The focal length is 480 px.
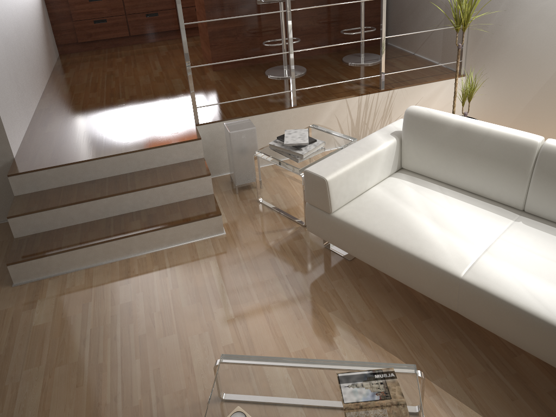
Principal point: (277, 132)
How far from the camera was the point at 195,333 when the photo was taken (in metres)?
2.26

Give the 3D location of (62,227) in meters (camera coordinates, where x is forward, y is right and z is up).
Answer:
(2.89, -1.31, -0.58)

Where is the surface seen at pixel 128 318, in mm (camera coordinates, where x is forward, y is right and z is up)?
(2375, -747, -929)

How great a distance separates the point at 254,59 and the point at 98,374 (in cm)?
325

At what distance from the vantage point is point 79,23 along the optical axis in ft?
18.6

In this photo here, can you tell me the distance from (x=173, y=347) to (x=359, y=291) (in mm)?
944

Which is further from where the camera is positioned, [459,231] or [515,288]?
[459,231]

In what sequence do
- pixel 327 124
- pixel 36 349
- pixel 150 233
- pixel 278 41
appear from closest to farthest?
pixel 36 349 < pixel 150 233 < pixel 327 124 < pixel 278 41

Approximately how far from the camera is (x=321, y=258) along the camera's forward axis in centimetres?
269

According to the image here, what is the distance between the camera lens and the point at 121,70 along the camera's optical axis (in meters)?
4.93

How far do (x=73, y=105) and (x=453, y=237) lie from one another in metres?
3.22

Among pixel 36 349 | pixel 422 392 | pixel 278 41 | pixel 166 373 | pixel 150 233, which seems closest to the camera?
pixel 422 392

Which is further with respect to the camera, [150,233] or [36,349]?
[150,233]

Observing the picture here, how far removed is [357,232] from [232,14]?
9.32 feet

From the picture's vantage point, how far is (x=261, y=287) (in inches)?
98.8

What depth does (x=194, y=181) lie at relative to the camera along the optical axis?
3048 mm

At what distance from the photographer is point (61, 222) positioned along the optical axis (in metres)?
2.88

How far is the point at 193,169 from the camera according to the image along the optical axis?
3130 millimetres

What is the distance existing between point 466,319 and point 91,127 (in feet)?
9.08

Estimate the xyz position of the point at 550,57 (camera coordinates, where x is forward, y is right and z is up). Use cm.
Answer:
(316, 181, 50)

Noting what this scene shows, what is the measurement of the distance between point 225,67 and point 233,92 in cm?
73

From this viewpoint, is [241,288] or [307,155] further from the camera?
[307,155]

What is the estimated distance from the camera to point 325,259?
105 inches
